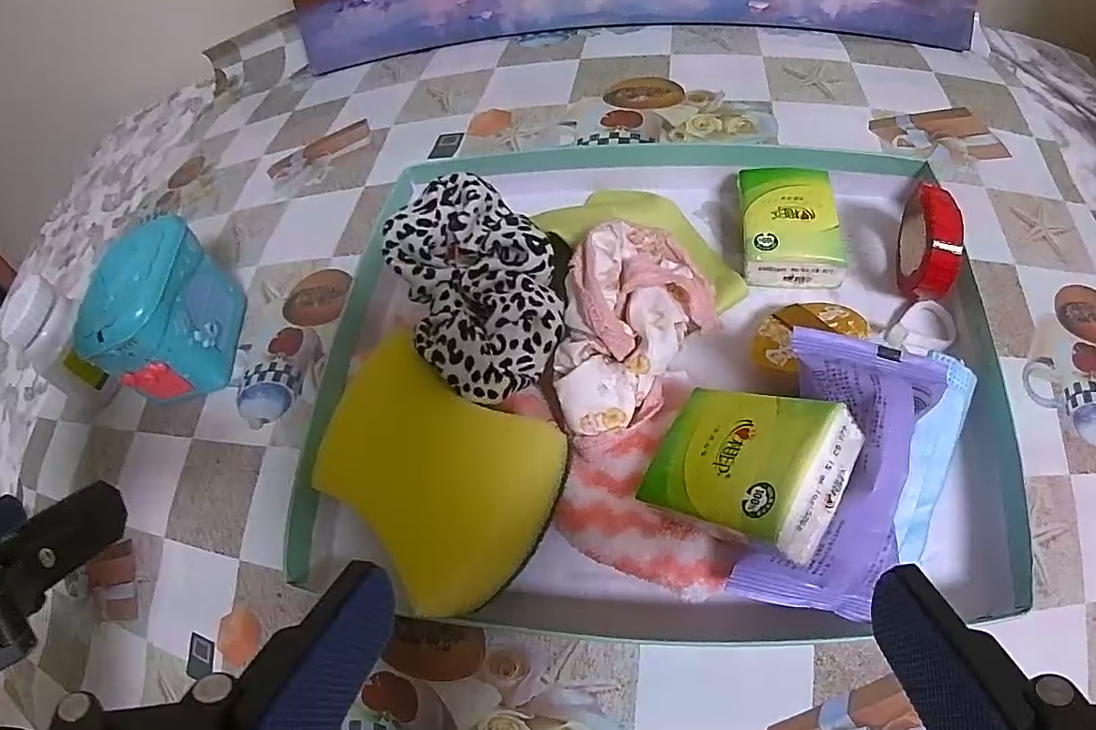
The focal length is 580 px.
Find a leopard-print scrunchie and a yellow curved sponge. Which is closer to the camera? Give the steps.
Leopard-print scrunchie: pixel (478, 283), depth ~ 20.8 cm
Yellow curved sponge: pixel (435, 478), depth ~ 18.5 cm
Comparison: 18.5 < 20.8
Closer to the camera: yellow curved sponge
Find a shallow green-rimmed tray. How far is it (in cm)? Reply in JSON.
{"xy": [1008, 449], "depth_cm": 19.7}
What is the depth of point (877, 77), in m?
0.342
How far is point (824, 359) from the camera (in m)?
0.185
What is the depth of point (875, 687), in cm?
18.8
